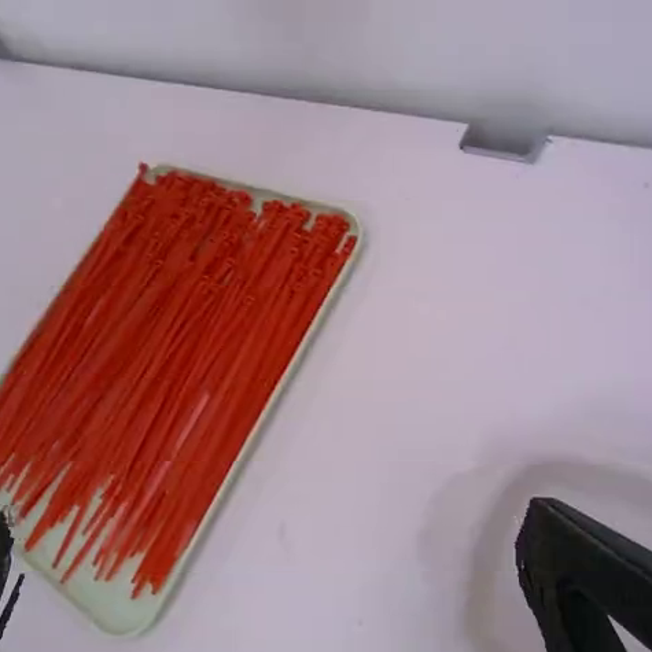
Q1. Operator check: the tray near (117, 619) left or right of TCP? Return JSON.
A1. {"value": "left"}

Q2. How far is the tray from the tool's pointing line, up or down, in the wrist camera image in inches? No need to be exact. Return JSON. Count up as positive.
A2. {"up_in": -11}

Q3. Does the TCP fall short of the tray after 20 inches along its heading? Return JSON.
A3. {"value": false}

